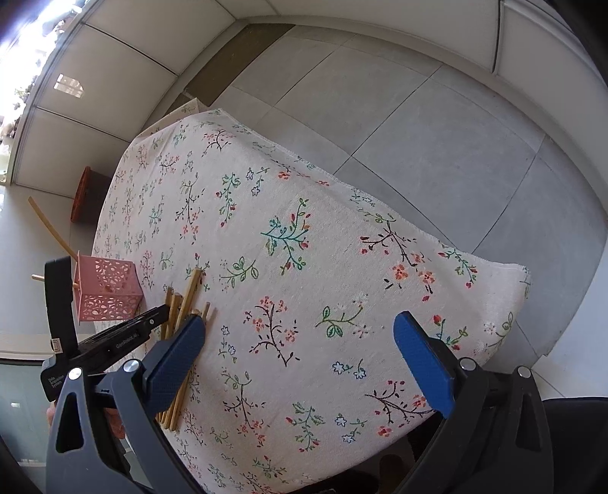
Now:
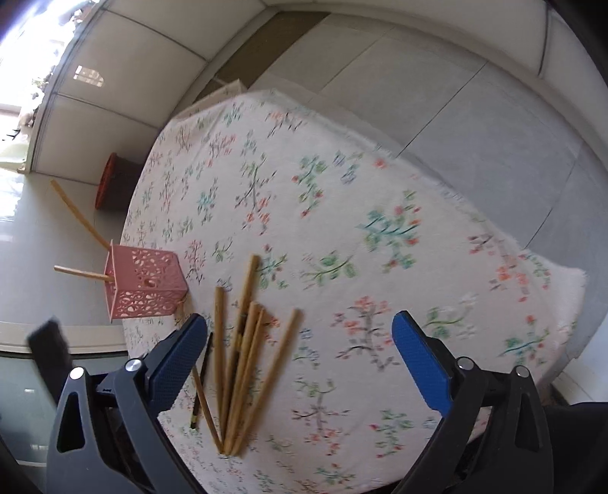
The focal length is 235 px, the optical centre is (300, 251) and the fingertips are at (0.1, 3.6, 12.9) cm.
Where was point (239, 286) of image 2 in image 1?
[178, 291]
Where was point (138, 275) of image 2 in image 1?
[100, 282]
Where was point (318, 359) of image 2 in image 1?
[236, 353]
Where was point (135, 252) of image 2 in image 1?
[98, 262]
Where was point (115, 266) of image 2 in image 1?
[81, 274]
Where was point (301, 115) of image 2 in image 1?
[230, 135]
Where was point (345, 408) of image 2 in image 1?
[262, 400]
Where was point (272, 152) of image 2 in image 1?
[203, 170]
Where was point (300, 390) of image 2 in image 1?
[226, 382]
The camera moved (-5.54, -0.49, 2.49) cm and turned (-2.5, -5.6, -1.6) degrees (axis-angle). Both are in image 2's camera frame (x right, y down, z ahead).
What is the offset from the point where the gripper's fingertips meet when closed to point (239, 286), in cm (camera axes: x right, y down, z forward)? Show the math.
Match in image 1: (178, 291)
Lens distortion: too large to triangulate
Estimated depth ≈ 22.6 cm
Right of the camera ≈ -6.0 cm
Down from the camera ≈ 3.5 cm
Offset = (right, down, depth) − fingertips = (-6.0, 3.5, 22.6) − (0.1, 3.6, 12.9) = (-6.1, -0.1, 9.7) cm
Between the fingers? no
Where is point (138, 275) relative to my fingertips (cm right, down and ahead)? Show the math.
Match in image 1: (100, 282)
Lens distortion: too large to triangulate
Estimated depth ≈ 22.8 cm
Right of the camera ≈ -19.1 cm
Down from the camera ≈ 2.9 cm
Offset = (right, down, depth) − fingertips = (-19.1, 2.9, 22.8) − (0.1, 3.6, 12.9) = (-19.2, -0.7, 9.9) cm
Between the fingers? no
